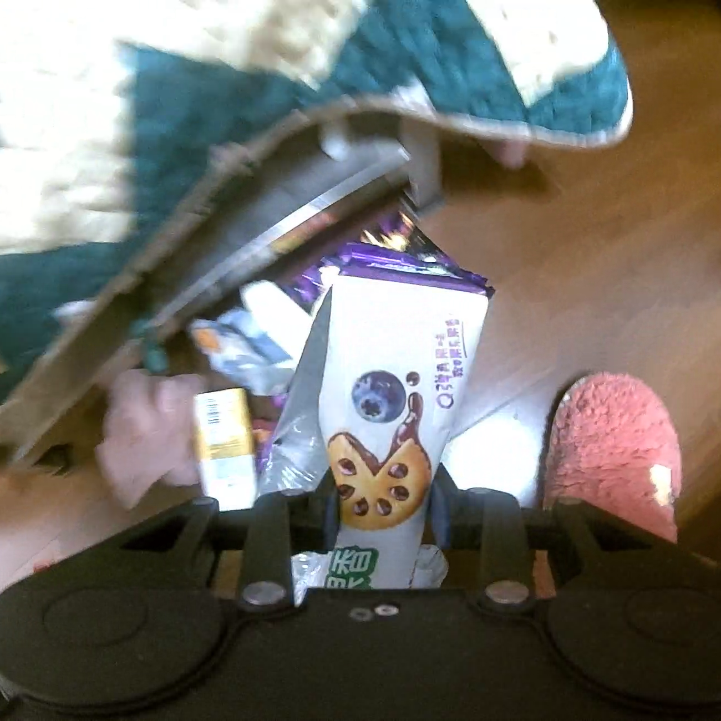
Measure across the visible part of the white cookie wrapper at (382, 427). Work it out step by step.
Real size ≈ 3.8 cm
Edge pixels: (319, 421), (449, 435)
Size in pixels = √((449 - 319)² + (435 - 421)²) = 131 px
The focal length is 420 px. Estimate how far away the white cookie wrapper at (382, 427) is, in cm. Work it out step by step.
Distance = focal length × real size / size in pixels = 420 × 3.8 / 131 = 12.2 cm
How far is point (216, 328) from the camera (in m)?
0.376
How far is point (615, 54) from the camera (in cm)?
16.6
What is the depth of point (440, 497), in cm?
10.7
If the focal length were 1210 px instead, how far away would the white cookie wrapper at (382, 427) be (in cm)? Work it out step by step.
Distance = focal length × real size / size in pixels = 1210 × 3.8 / 131 = 35.1 cm
